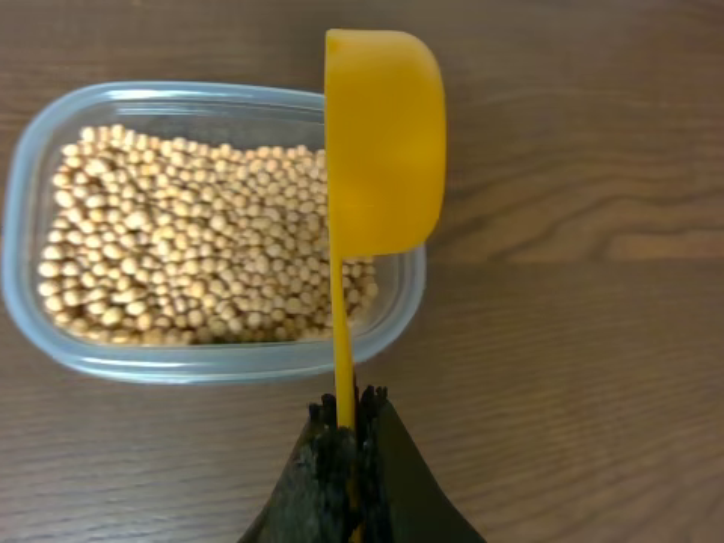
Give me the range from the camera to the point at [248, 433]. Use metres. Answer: 0.240m
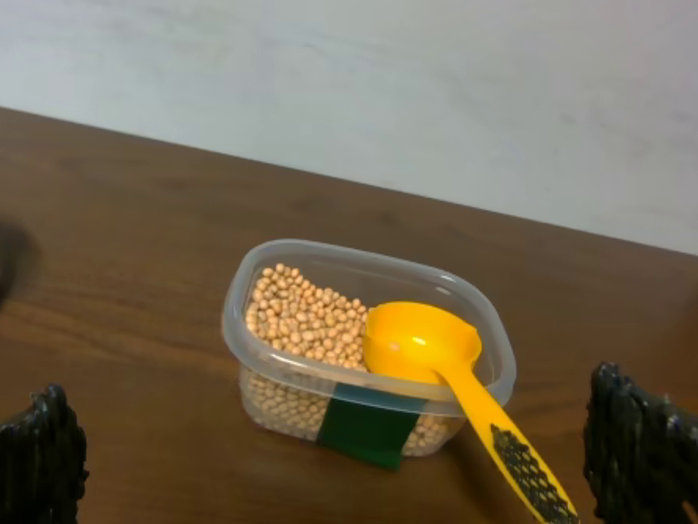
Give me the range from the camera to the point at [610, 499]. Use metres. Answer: 0.084m
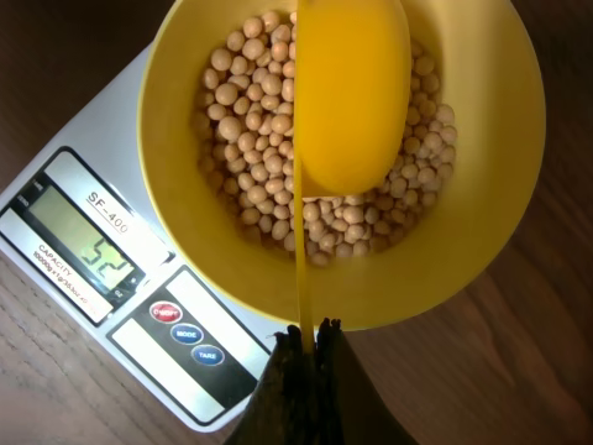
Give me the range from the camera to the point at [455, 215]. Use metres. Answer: 0.145m
